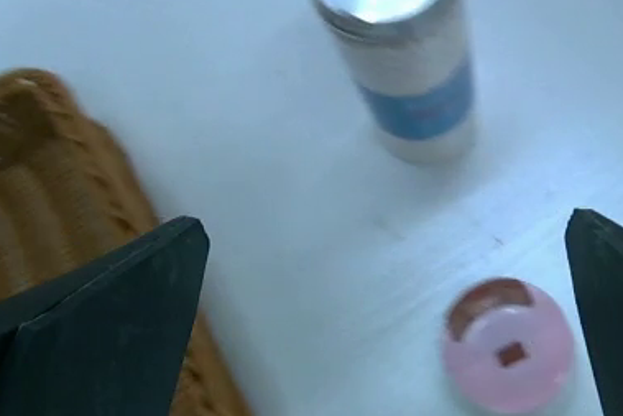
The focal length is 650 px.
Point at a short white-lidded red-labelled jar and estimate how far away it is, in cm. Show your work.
Location: (507, 329)
Endpoints: (508, 278), (508, 413)
Size in the image = 413 − 278 = 135 px
True size ≈ 4.6 cm
Distance = focal length × true size / size in the image = 650 × 4.6 / 135 = 22.1 cm
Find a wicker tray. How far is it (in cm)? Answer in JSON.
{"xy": [13, 189], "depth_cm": 40.1}
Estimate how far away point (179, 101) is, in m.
0.414
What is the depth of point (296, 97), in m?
0.400
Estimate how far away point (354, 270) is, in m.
0.353
